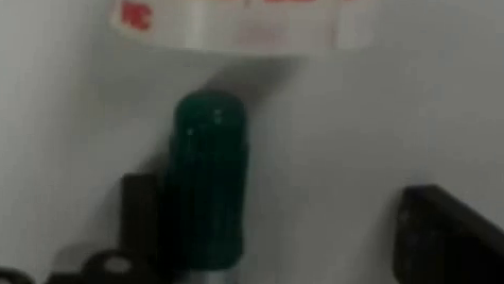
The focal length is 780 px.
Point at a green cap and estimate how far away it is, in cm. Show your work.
Location: (207, 154)
Opposite edges: (199, 269), (210, 90)
Span in the image = sqrt((210 - 199)^2 + (269 - 90)^2) = 179 px
Real span: about 3.6 cm
Distance = focal length * real span / span in the image = 780 * 3.6 / 179 = 15.7 cm
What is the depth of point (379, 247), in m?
0.18
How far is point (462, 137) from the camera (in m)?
0.17
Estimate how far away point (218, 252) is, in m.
0.16
